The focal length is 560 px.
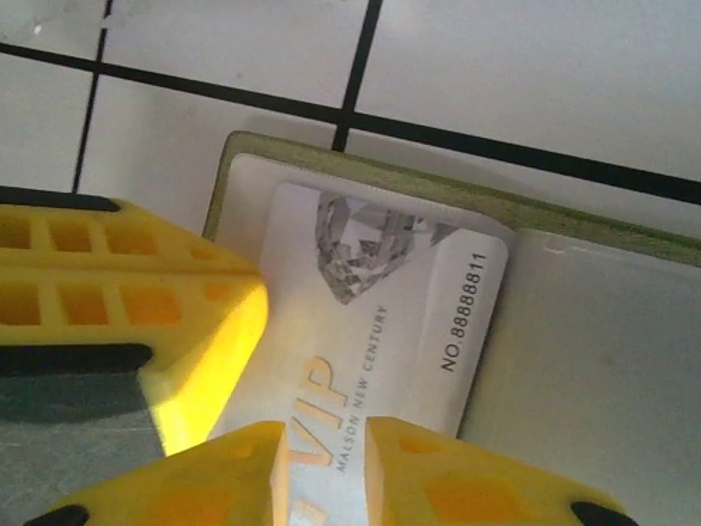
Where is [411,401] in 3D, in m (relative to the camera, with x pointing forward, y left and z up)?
(0.117, -0.012, -0.029)

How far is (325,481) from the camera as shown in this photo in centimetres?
12.6

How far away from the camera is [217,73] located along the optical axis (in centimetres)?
15.3

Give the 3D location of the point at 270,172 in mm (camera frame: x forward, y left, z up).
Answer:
(139, 20, 23)

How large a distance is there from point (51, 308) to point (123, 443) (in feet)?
0.092

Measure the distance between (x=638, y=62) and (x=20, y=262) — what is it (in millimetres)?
119

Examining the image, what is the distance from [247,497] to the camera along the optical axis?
0.217 feet

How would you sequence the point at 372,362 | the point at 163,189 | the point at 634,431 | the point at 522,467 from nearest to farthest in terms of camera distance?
the point at 522,467 < the point at 634,431 < the point at 372,362 < the point at 163,189

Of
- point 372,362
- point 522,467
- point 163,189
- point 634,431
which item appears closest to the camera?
point 522,467

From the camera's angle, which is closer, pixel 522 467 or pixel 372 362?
pixel 522 467

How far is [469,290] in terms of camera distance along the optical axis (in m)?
0.112

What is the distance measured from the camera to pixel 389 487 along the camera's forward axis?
0.225ft

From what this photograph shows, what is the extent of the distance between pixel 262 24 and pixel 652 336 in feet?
0.383

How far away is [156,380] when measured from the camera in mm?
92

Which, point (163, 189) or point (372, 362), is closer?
point (372, 362)

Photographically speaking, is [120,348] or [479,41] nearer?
[120,348]

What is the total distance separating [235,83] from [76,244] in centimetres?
6.5

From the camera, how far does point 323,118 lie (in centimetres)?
13.7

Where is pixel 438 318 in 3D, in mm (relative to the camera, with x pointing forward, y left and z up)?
(115, -18, -11)

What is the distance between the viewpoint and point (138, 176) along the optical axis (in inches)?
6.68

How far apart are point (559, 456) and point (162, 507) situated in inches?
2.81

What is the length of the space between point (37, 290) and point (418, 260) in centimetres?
7.2

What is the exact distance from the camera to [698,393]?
0.095 m
